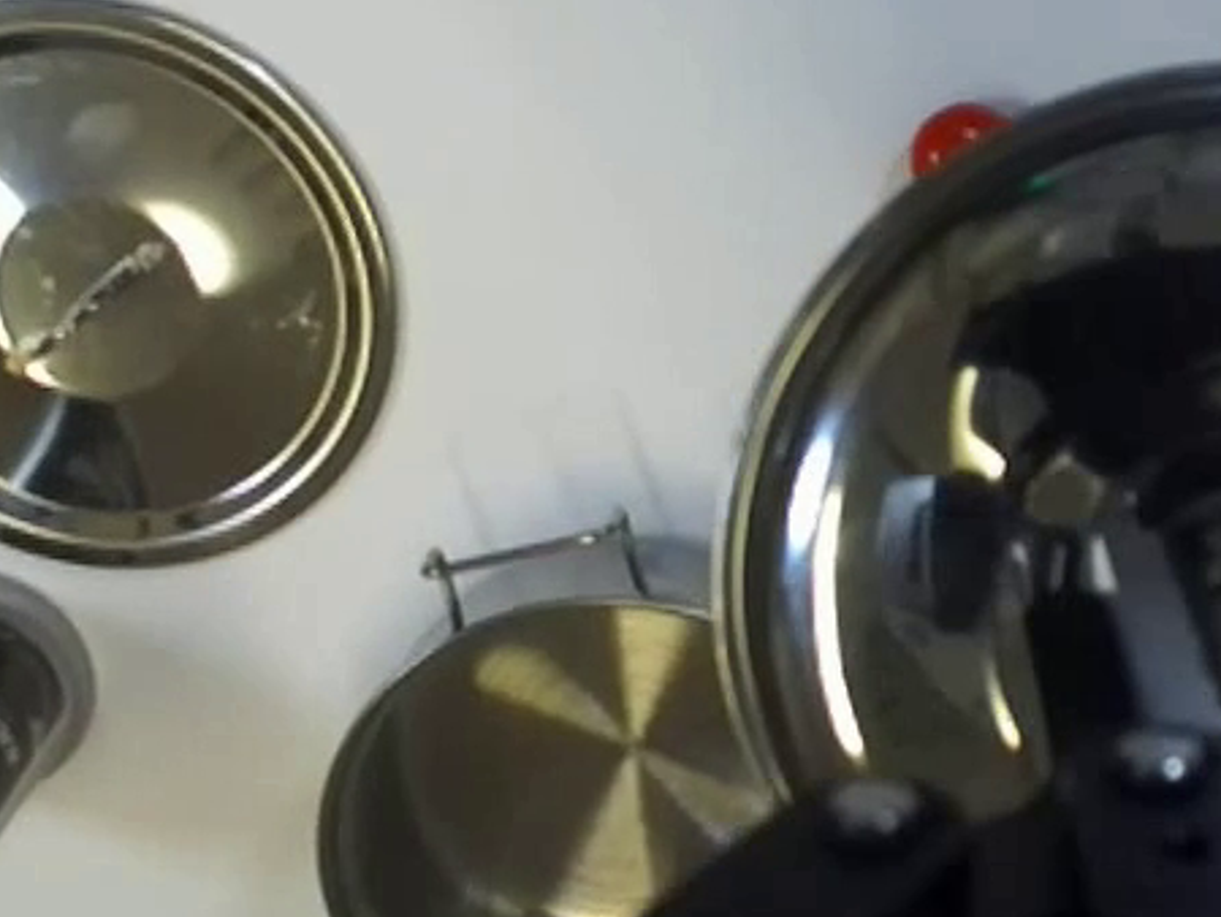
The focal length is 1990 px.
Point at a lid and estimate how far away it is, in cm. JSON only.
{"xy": [90, 245], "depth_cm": 32.9}
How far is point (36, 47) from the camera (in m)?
0.317
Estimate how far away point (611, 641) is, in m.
0.330
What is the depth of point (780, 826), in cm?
12.0
